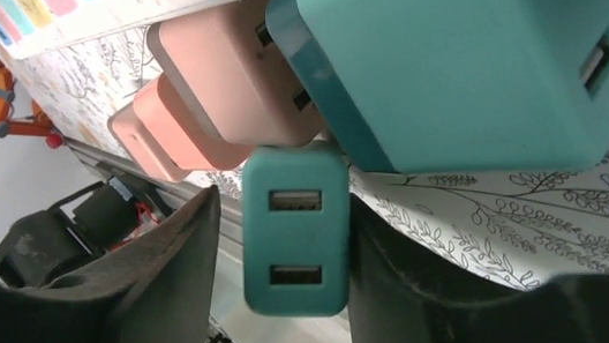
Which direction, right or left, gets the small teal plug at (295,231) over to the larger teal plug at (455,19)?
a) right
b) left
a
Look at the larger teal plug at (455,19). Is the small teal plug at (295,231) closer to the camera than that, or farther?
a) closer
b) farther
b
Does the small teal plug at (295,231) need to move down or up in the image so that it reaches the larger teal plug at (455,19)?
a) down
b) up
b
